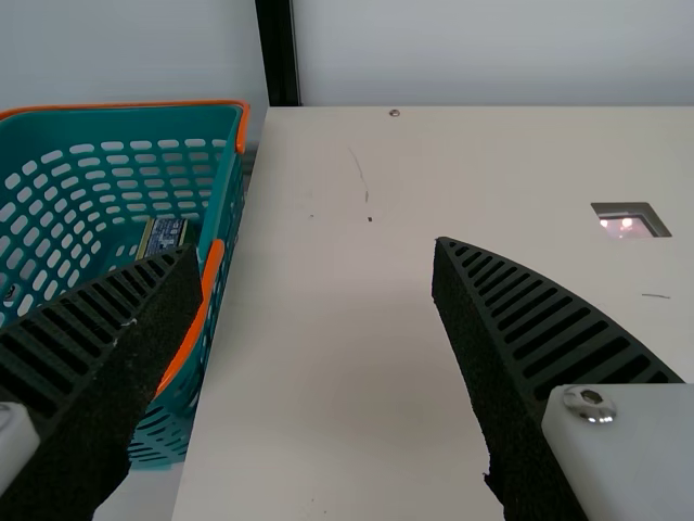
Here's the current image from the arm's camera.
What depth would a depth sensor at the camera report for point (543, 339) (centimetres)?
8.8 centimeters

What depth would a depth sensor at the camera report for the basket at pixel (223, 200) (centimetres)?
33.4 centimeters

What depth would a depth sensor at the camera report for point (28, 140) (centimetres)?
43.1 centimeters

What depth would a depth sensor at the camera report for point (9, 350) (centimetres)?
8.3 centimeters

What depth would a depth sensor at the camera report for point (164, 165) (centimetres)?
49.1 centimeters

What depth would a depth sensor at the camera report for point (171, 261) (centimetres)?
12.0 centimeters

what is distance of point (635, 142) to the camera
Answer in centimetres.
48.6 centimeters

